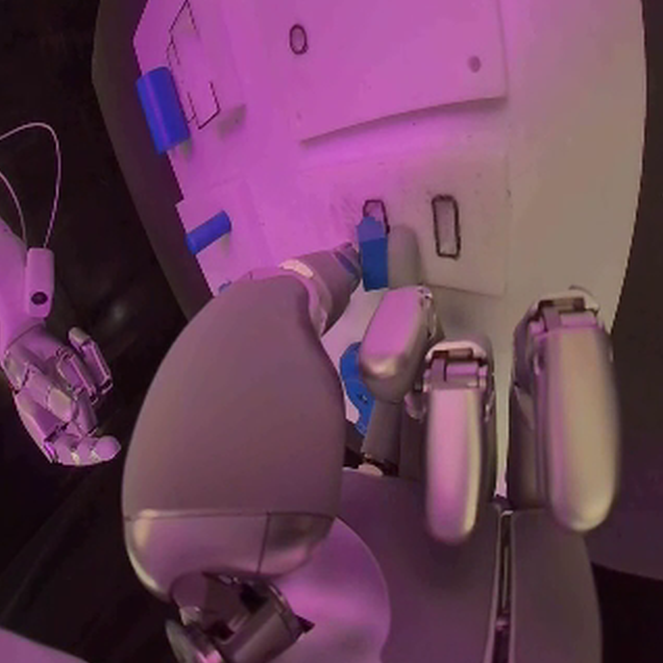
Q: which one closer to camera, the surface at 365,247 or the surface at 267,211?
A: the surface at 365,247
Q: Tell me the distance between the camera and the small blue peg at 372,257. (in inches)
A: approx. 5.2 inches
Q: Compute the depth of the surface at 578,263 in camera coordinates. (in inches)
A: approx. 3.5 inches
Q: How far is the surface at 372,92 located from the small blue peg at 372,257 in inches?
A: approx. 2.4 inches
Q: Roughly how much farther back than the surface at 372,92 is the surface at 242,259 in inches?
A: approx. 5.8 inches
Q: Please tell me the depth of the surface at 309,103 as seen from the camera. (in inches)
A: approx. 4.9 inches
